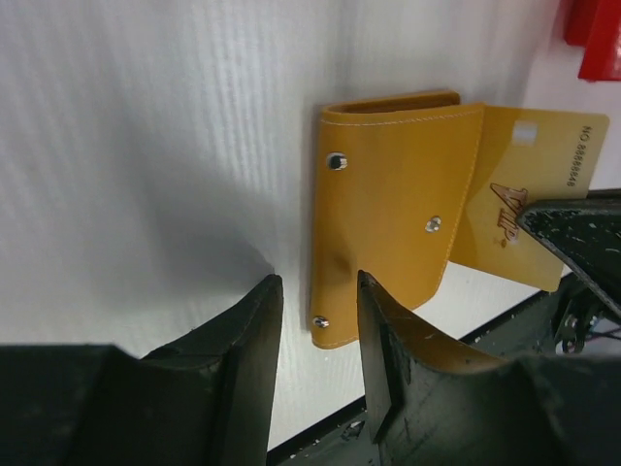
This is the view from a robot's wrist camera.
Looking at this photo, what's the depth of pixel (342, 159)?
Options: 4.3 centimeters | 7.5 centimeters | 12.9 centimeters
12.9 centimeters
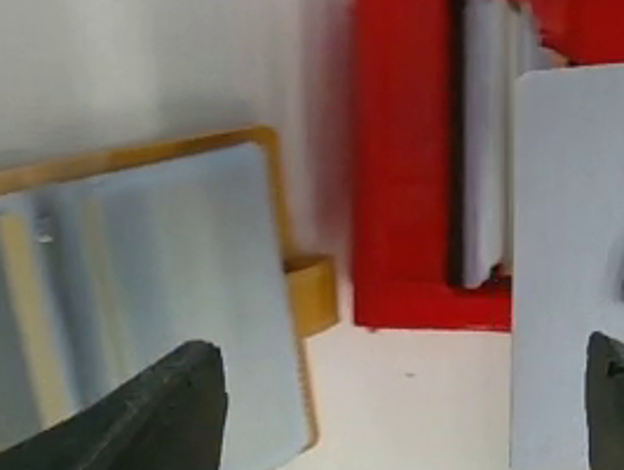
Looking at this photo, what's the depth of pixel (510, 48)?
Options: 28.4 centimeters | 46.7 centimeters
28.4 centimeters
